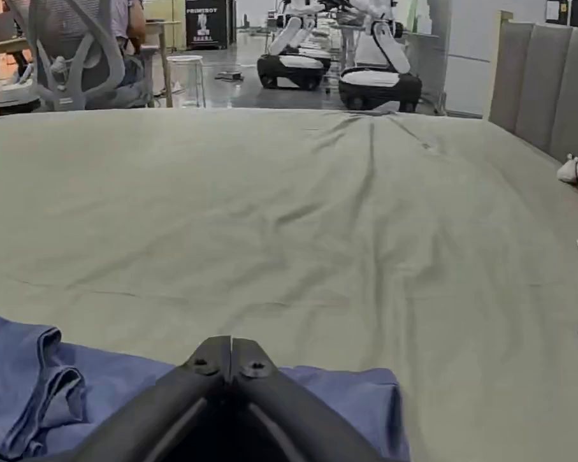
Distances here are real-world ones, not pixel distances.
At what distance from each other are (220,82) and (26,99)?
195.4cm

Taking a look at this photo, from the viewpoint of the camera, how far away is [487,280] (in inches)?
15.74

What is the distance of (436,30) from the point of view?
8.615 ft

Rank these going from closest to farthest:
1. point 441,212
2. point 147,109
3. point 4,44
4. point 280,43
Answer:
point 441,212 → point 147,109 → point 4,44 → point 280,43

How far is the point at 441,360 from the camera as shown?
0.304 m

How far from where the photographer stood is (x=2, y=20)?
1568 mm

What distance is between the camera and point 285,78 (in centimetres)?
322.0

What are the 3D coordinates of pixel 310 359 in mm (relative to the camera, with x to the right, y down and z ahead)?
(21, 112, 304)

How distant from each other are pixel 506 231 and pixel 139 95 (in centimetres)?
141.2

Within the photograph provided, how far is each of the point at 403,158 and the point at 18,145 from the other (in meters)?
0.900

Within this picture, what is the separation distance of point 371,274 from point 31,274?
391 millimetres

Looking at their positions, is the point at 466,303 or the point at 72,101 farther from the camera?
the point at 72,101

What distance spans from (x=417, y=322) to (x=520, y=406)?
0.438 feet

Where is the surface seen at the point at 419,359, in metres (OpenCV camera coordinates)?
(0.119, 0.117, 0.307)

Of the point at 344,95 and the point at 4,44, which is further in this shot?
the point at 344,95

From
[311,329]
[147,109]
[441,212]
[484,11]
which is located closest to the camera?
[311,329]

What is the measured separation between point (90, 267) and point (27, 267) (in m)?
0.085

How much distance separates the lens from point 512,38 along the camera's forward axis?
85.2 cm

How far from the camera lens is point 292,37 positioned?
3.128 meters

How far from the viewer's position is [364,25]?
2482 mm

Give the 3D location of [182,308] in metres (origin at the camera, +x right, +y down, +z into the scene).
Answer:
(-0.102, 0.078, 0.341)

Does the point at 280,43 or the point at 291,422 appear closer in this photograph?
the point at 291,422

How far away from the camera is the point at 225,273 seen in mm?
393
